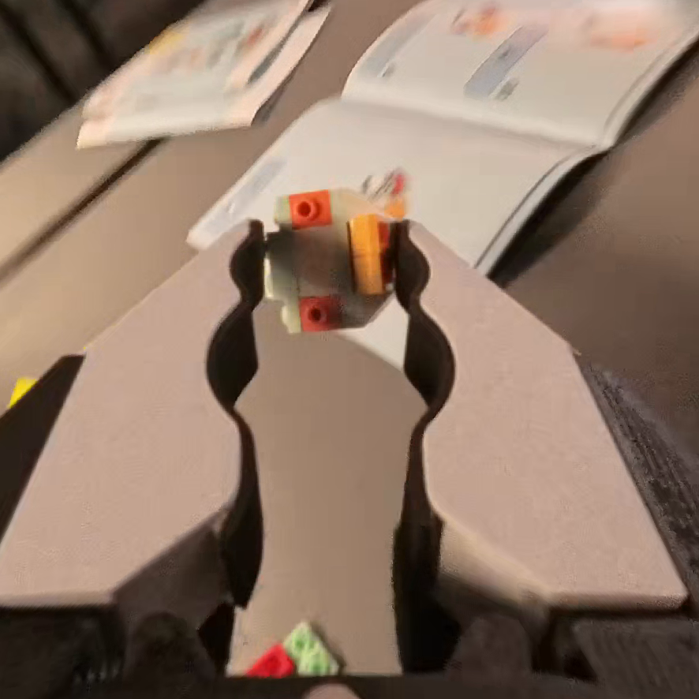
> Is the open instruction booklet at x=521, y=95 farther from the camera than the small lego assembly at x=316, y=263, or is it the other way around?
open instruction booklet
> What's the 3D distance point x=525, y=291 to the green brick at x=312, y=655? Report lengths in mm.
136
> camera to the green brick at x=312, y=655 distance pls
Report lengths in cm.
18.1
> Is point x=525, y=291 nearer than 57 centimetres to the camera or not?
Yes.
